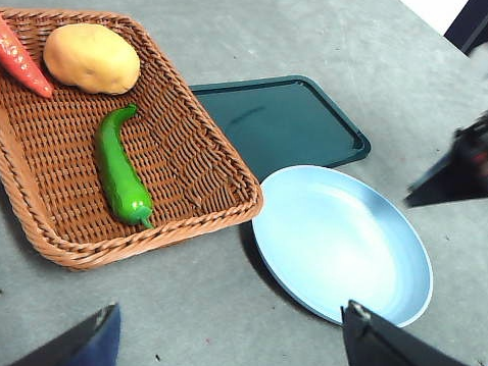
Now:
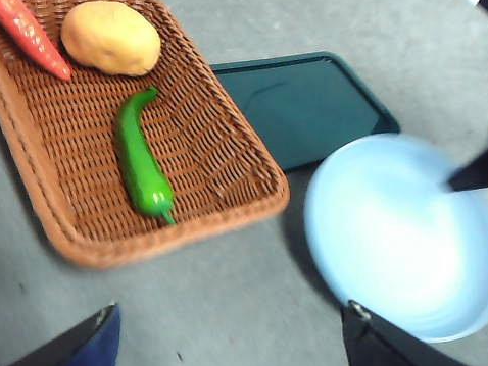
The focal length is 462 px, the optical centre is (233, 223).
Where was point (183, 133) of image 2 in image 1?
[162, 147]
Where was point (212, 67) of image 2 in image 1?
[190, 87]
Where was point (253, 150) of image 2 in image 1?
[230, 161]
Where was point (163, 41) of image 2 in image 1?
[143, 61]
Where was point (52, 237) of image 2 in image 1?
[32, 239]
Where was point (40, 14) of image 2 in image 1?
[23, 36]
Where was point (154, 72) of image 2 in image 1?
[134, 91]
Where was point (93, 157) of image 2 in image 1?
[74, 169]
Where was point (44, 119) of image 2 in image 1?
[25, 134]
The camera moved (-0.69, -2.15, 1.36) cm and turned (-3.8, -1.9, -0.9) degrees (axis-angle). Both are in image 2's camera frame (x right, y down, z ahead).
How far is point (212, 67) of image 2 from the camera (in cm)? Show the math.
In image 1: (190, 87)
Lens distortion: small
Corrected for the turn = (190, 87) rotated by (3.8, 1.9, 0.9) degrees = (207, 53)
Shift in y = 53 - 67 = -14 px
Pixels from centre = 53 - 223 = -170 px
Depth = (focal length · move down - pixels from centre · move ahead) / shift = (462 · (-2.15) - (-170) · 1.36) / (-14) = (-993.3 - (-231.2)) / (-14) = -762.1 / (-14) = 54.4 cm
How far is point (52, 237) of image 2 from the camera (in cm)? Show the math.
In image 1: (32, 239)
Lens distortion: small
Corrected for the turn = (32, 239) rotated by (3.8, 1.9, 0.9) degrees = (50, 205)
Shift in y = 205 - 237 = -32 px
Pixels from centre = 205 - 223 = -18 px
Depth = (focal length · move down - pixels from centre · move ahead) / shift = (462 · (-2.15) - (-18) · 1.36) / (-32) = (-993.3 - (-24.48)) / (-32) = -968.82 / (-32) = 30.3 cm
